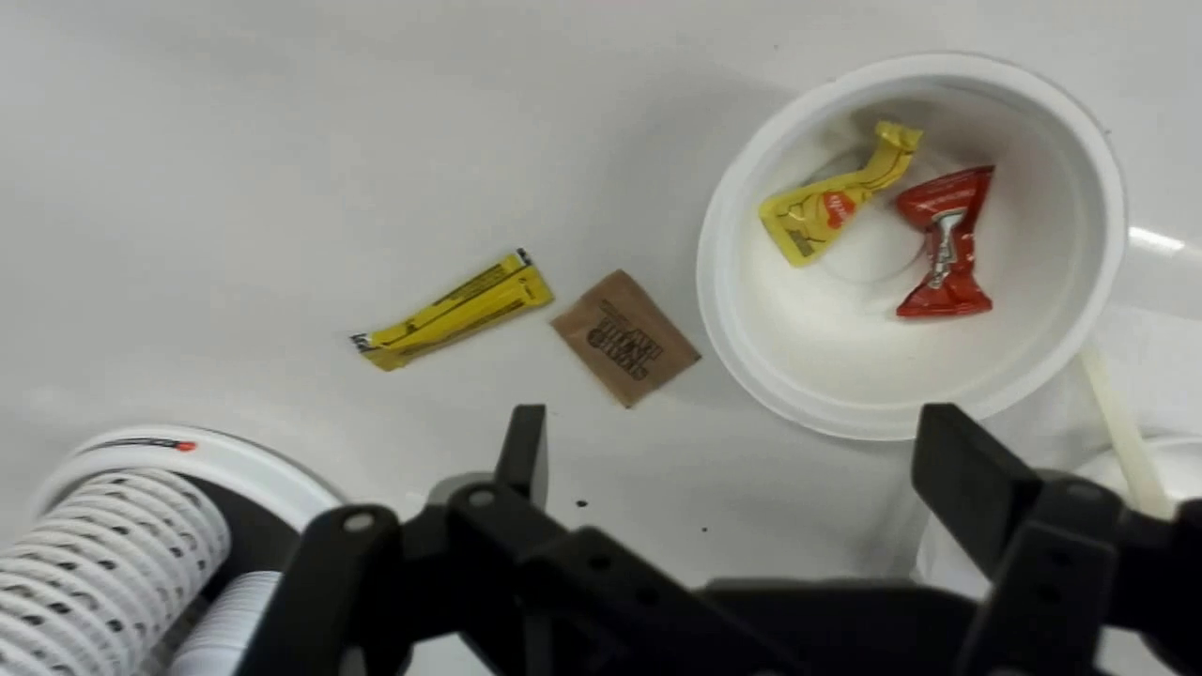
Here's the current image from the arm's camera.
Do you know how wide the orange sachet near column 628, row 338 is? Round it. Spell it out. six centimetres
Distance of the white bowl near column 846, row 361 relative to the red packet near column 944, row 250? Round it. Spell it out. six centimetres
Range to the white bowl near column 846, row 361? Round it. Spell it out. thirty-one centimetres
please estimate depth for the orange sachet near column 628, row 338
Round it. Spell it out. thirty-four centimetres
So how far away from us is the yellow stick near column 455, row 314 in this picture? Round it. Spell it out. thirty-five centimetres
